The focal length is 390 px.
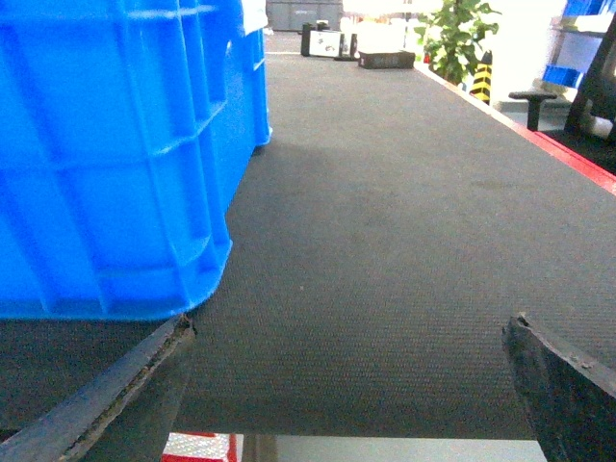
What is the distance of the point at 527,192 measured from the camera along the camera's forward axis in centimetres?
38.7

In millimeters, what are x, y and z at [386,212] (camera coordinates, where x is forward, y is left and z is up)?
(342, -64, 23)

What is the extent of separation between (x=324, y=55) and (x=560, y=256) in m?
1.290

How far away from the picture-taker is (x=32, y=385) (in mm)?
187

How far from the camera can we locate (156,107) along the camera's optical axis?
6.58 inches

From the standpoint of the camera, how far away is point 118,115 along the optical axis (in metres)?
0.155

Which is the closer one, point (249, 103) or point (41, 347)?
point (41, 347)

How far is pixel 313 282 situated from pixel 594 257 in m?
0.213

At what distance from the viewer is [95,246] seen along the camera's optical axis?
192mm

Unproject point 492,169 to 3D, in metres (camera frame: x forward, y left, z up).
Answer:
(0.442, -0.204, 0.079)

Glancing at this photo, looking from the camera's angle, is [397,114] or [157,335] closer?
[157,335]

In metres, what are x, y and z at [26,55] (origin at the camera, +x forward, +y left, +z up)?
(0.143, 0.107, 0.068)

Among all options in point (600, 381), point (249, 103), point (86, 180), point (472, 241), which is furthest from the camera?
point (249, 103)

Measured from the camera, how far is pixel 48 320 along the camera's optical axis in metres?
0.212

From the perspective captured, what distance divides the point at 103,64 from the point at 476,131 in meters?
0.556

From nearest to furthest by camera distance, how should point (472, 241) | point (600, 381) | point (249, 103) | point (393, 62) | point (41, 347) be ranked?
1. point (600, 381)
2. point (41, 347)
3. point (472, 241)
4. point (249, 103)
5. point (393, 62)

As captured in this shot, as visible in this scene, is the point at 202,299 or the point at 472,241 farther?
the point at 472,241

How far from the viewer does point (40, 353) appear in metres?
0.197

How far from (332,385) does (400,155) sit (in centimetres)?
34.7

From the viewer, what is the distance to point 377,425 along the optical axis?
0.192 meters

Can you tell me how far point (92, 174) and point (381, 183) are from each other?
285mm

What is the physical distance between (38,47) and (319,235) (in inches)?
8.07

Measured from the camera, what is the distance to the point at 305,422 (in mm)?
191
